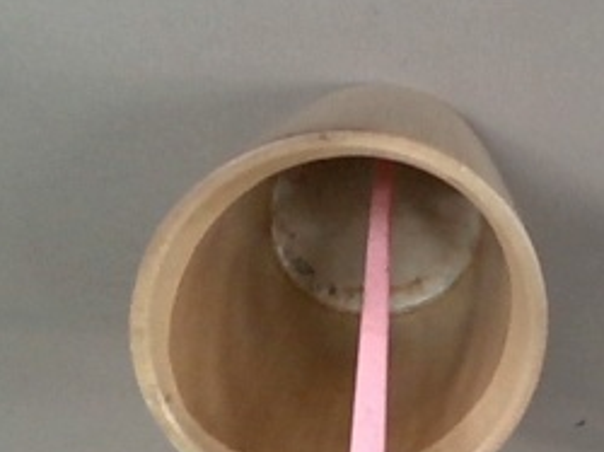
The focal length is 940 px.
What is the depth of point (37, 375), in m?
0.322
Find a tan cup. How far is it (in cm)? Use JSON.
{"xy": [247, 303], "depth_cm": 25.3}
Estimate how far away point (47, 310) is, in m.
0.315
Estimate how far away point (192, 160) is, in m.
0.300
